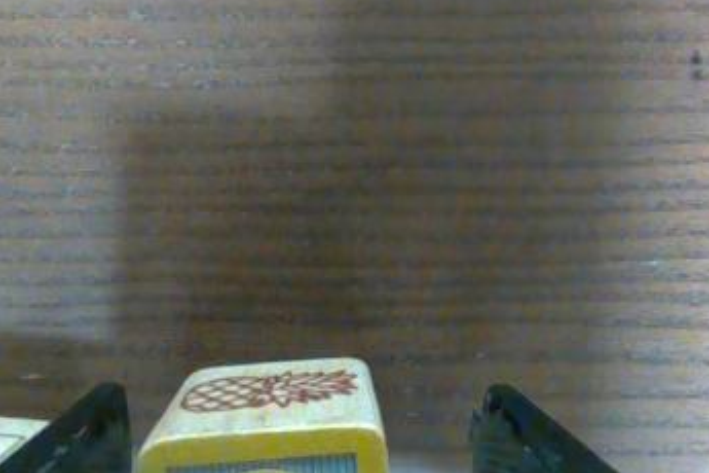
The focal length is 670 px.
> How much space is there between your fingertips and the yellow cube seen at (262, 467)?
The gap between the jaw tips and the yellow cube seen at (262, 467) is about 0.019 metres.
